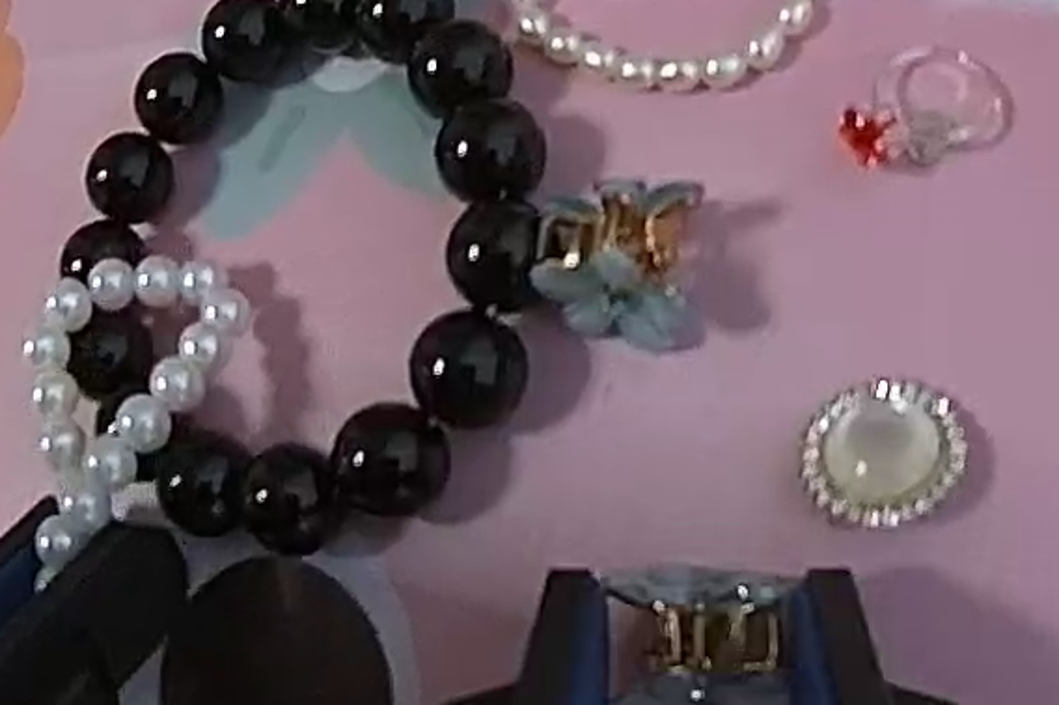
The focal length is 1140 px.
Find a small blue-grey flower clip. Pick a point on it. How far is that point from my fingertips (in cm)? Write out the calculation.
Where the fingertips would meet: at (706, 622), depth ≈ 12.9 cm
Small blue-grey flower clip: at (621, 239), depth ≈ 13.7 cm
Forward = object depth − fingertip depth = 13.7 − 12.9 = 0.8 cm
Right of the fingertips ≈ -1.0 cm
Down from the fingertips ≈ -4.5 cm
Distance = √(forward² + right² + down²) = √(0.8² + (-1.0)² + (-4.5)²) = 4.7 cm
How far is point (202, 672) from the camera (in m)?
0.15
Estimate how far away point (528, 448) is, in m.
0.14
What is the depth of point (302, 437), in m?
0.15
